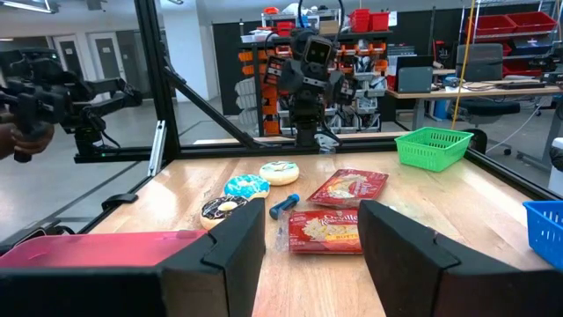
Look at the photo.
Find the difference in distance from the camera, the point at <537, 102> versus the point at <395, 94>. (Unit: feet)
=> roughly 4.5 ft
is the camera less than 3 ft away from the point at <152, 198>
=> yes
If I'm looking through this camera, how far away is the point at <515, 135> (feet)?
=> roughly 10.1 ft
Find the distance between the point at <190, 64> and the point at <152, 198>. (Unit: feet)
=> roughly 16.0 ft
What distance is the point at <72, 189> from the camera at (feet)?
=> roughly 8.3 ft
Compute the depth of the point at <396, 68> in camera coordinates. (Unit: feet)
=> roughly 6.9 ft
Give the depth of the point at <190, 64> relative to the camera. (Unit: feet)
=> roughly 16.1 ft
